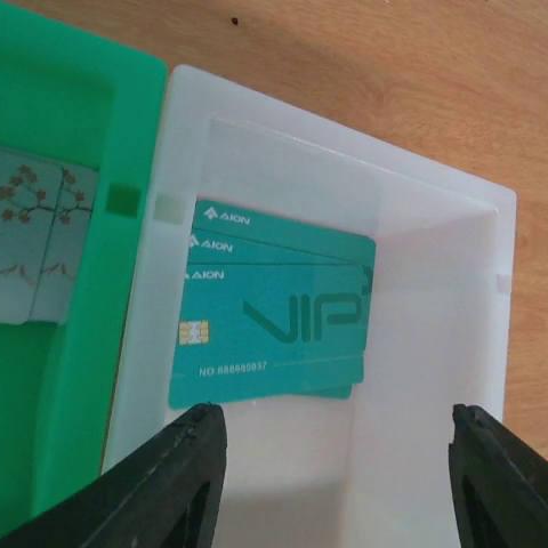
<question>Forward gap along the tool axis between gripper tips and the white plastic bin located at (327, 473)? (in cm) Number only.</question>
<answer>7.1</answer>
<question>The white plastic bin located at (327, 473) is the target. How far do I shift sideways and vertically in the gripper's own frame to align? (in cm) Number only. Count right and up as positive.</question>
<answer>(-0.5, -9.9)</answer>
